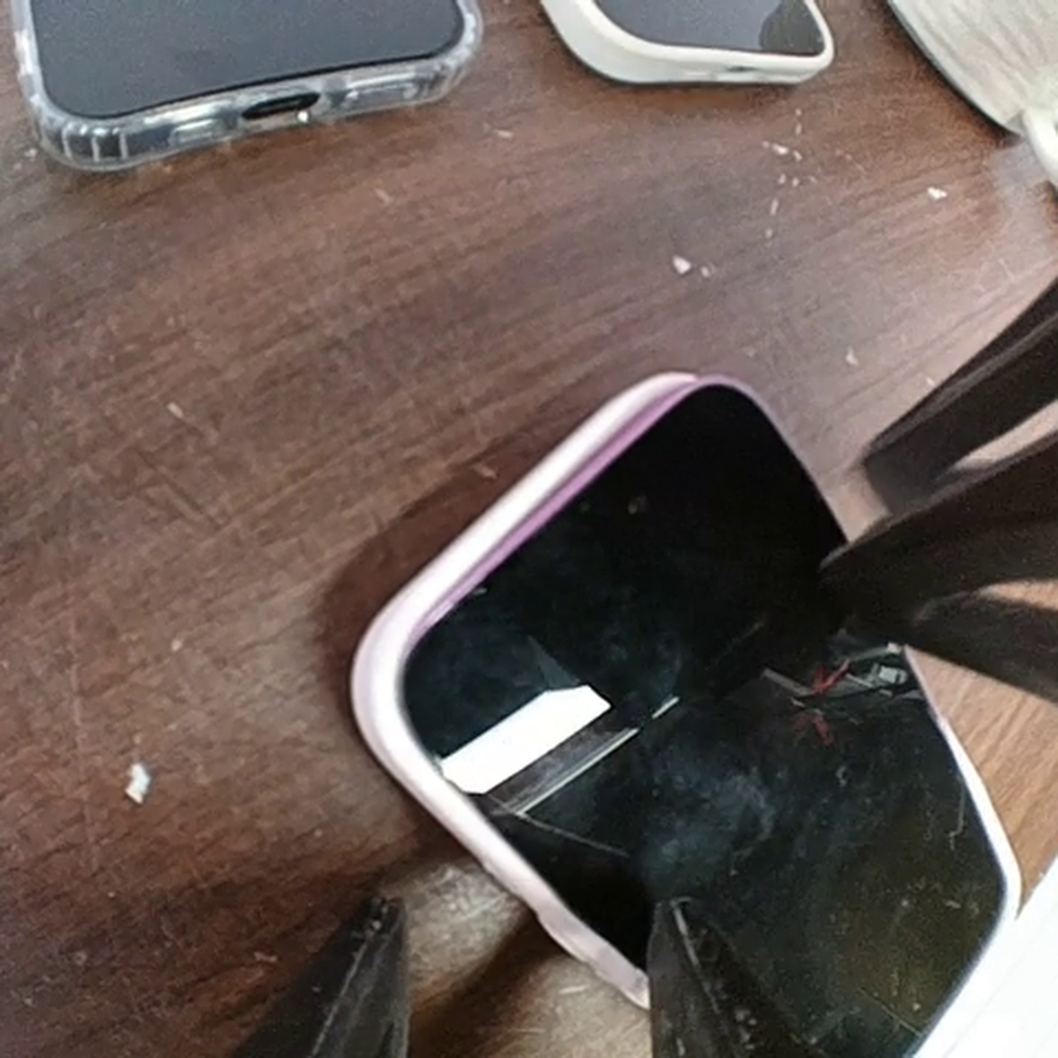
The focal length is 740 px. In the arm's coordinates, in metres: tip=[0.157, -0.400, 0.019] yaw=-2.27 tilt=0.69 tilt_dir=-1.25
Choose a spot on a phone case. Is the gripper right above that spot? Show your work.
Phone case: at (98, 144)
Where the gripper would land: (504, 915)
Error right in the image ≈ -0.067 m
Error up in the image ≈ 0.108 m
Image right, in the arm's axes = (cos(yaw), sin(yaw)) = (cos(-2.27), sin(-2.27)) = (-0.644, -0.765)
Image up, in the arm's axes = (-sin(yaw), cos(yaw)) = (0.765, -0.644)
Move = error right × image right + error up × image up = -0.067 × (-0.644, -0.765) + 0.108 × (0.765, -0.644) = (0.126, -0.018) m
New position = tip + move = (0.157, -0.400) + (0.126, -0.018) = (0.283, -0.418) m
Distance to move = √(0.126² + (-0.018)²) = 0.127 m
Lined up (within 0.02 m)? 0.127 ≥ 0.02, so no
